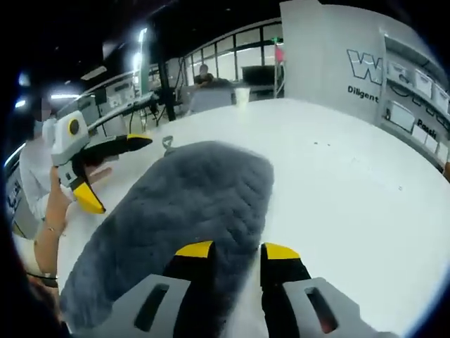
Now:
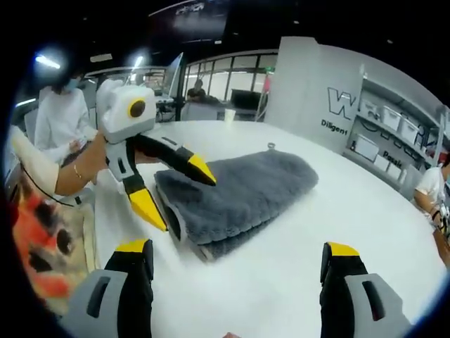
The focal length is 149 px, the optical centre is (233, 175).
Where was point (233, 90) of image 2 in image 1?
[243, 68]
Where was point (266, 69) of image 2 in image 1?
[272, 40]
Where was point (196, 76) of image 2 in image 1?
[201, 62]
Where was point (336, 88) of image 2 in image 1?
[355, 49]
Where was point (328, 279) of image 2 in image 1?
on the gripper
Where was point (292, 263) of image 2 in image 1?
out of view
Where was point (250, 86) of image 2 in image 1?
[261, 60]
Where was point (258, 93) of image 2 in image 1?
[271, 66]
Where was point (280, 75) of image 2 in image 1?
[289, 44]
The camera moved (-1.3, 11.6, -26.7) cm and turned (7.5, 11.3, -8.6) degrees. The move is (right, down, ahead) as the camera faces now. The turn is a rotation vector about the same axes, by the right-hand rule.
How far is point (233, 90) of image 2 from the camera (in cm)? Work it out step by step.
Same point in image 1: (243, 68)
Lens distortion: too large to triangulate
Depth by eye ≈ 386.1 cm
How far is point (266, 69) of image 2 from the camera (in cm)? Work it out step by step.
Same point in image 1: (272, 40)
Lens distortion: too large to triangulate
Depth by eye ≈ 309.7 cm
